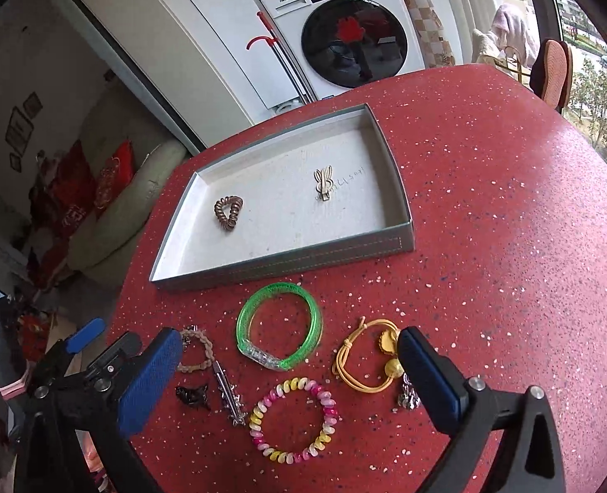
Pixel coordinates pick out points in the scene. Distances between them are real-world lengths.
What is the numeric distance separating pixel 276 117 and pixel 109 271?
127.6 centimetres

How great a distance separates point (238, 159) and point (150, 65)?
33.65 inches

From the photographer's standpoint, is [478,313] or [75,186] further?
[75,186]

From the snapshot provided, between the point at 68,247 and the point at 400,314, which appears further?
the point at 68,247

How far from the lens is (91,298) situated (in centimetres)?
148.9

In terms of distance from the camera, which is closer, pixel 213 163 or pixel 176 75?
pixel 213 163

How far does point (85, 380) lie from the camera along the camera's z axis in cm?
10.6

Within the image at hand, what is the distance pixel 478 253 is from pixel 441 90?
0.299 m

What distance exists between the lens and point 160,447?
17.5cm

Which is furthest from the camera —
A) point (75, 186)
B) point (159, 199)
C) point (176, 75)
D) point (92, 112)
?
point (75, 186)

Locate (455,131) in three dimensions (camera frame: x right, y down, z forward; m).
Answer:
(0.185, -0.139, 0.247)

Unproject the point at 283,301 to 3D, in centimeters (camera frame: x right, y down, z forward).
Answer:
(-1.7, 4.8, 22.2)

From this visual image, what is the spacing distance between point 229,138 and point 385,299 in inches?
18.56

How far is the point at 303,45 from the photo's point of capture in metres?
0.906

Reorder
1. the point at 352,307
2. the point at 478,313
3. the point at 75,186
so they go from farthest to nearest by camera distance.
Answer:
the point at 75,186 > the point at 352,307 > the point at 478,313

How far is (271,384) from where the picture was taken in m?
0.181

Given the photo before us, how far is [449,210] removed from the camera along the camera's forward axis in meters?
0.201

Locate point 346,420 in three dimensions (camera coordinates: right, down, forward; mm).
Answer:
(31, 119, 144)

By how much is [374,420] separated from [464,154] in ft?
0.869

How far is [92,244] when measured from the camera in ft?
3.419

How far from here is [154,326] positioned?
0.277m

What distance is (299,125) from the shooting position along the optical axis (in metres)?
0.324

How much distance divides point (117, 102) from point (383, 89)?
158.3cm
